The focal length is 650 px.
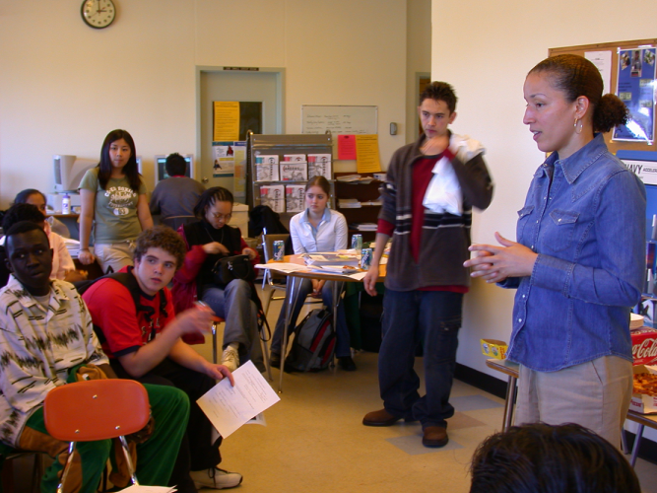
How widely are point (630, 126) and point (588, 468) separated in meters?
2.73

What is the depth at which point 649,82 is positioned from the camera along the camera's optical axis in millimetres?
2956

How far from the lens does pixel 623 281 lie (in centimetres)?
145

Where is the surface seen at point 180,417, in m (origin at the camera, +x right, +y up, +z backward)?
(-0.54, -0.63, -2.39)

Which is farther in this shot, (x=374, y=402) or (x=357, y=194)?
(x=357, y=194)

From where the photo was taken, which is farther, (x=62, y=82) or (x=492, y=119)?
(x=62, y=82)

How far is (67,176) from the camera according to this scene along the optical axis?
286 inches

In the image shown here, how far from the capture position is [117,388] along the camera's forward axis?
2.10 metres

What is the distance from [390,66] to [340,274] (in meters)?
5.37

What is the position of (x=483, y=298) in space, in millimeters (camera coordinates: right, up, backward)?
(973, -325, -4058)

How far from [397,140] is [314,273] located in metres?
5.12

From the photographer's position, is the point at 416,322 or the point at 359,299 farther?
the point at 359,299

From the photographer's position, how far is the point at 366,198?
27.5ft

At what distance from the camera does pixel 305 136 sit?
8036 mm

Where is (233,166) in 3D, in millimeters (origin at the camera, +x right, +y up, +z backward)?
(-1195, 1016, -8204)

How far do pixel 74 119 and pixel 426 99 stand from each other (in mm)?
5672

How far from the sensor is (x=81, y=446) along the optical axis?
216 cm

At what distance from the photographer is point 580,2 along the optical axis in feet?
10.8

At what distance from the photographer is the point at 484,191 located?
8.99 ft

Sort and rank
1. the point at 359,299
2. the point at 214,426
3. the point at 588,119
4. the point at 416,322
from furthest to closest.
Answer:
the point at 359,299 > the point at 416,322 > the point at 214,426 > the point at 588,119

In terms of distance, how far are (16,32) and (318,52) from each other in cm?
352

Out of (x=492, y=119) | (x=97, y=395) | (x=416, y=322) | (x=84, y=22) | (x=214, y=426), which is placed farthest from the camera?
(x=84, y=22)

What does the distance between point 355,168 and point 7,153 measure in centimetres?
413
